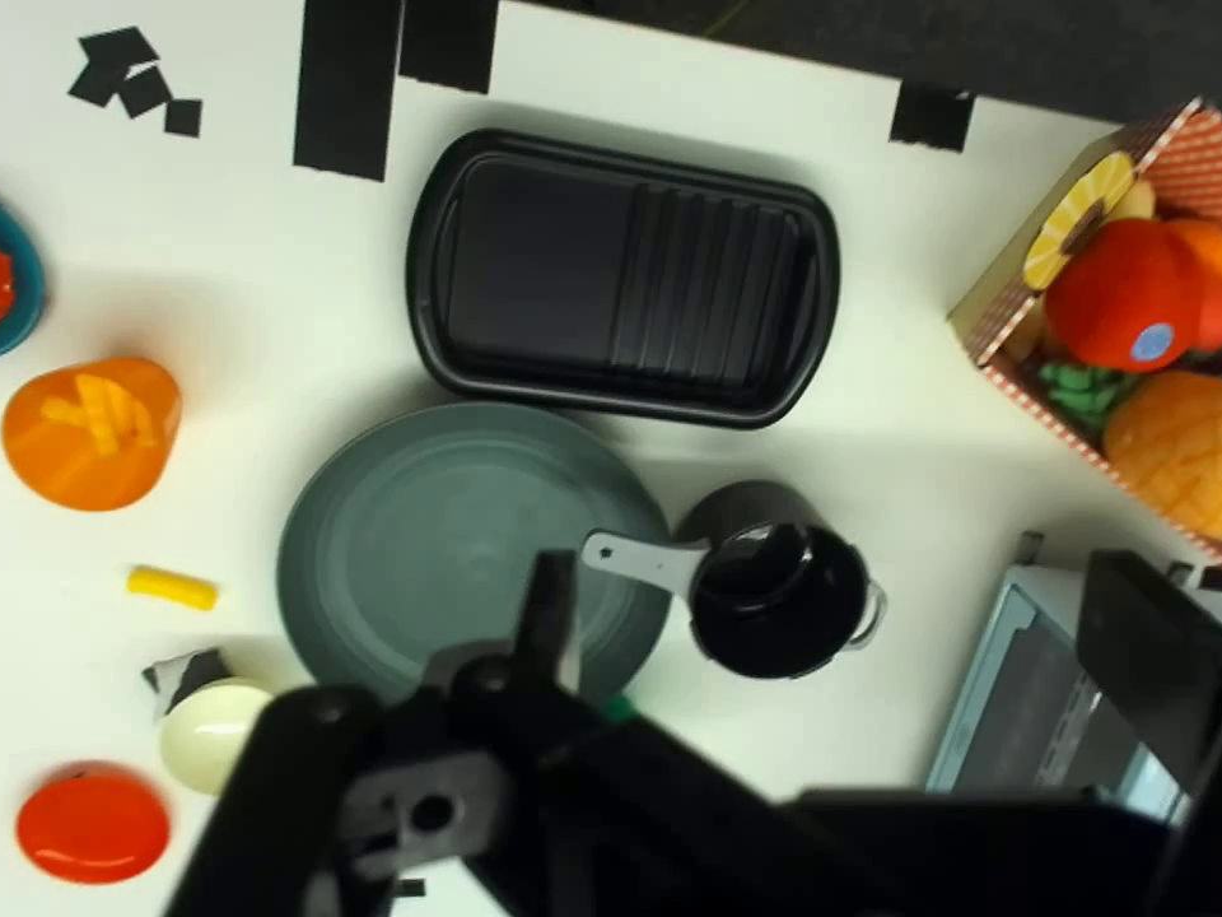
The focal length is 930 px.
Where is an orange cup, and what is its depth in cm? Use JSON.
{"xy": [54, 451], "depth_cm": 50.3}
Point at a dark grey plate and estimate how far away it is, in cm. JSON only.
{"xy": [424, 534], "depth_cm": 61.6}
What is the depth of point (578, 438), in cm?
58.6
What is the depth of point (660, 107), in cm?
54.9
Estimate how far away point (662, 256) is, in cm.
57.6
